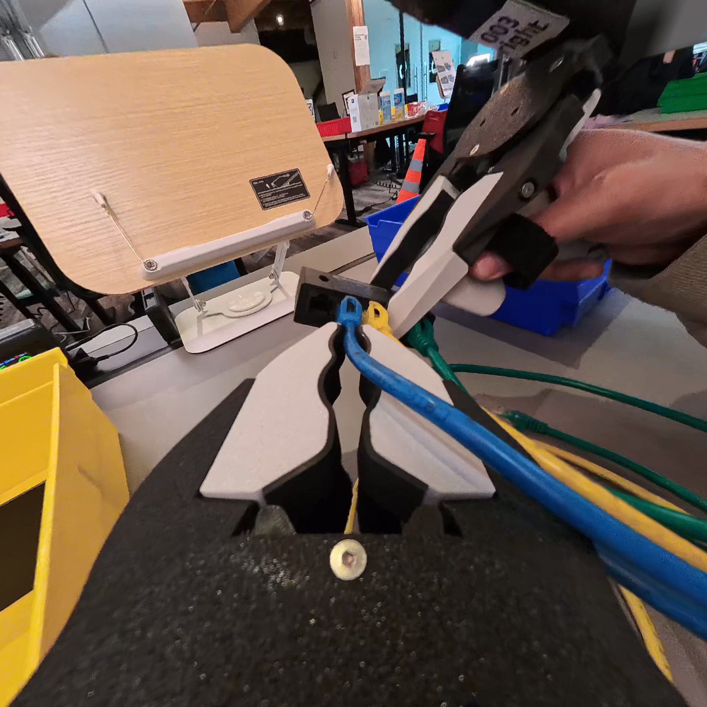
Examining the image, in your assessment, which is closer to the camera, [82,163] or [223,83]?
[82,163]

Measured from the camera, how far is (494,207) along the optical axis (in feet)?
0.433

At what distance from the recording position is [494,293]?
0.560ft

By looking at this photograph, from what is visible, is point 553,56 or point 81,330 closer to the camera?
point 553,56

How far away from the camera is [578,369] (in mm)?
281

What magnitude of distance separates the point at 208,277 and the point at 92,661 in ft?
7.266

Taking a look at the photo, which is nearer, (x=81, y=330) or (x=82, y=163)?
(x=82, y=163)

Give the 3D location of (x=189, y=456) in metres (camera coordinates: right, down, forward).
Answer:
(-0.039, 0.024, 0.070)

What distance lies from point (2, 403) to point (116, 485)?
0.133 meters

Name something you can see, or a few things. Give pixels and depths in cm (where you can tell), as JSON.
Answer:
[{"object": "wooden book stand", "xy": [160, 153], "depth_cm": 33.6}, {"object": "blue cord", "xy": [440, 405]}, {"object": "orange traffic cone", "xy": [413, 172], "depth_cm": 189.3}, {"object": "blue bin", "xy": [555, 306], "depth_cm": 29.4}, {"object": "green cord", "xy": [424, 340]}]

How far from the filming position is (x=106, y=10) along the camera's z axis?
4.231m

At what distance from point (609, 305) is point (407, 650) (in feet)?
1.427

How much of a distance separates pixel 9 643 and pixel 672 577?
32.9cm

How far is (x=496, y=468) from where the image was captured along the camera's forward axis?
0.199 ft

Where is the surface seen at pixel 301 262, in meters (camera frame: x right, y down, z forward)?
(-0.109, -0.191, 0.624)

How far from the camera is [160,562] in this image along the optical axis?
0.052 meters

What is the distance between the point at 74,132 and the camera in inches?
12.04

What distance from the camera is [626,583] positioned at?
5.2 centimetres
